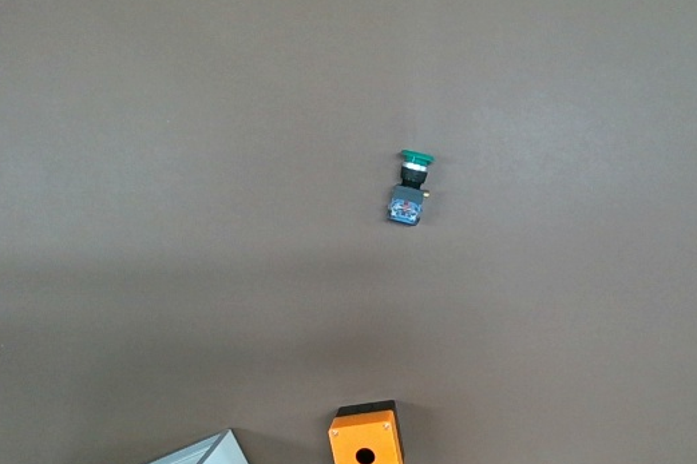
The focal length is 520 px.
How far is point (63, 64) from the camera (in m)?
0.574
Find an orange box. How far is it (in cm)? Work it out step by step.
Position in the image: (365, 443)
Edge pixels: (332, 451), (401, 441)
Size in the image = √((401 − 332)² + (451 − 441)²) = 70 px
Actual size ≈ 7.9 cm
Distance from the camera = focal length × actual size / size in the image = 520 × 7.9 / 70 = 58.7 cm
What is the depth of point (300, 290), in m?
0.617
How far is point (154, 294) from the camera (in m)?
0.622
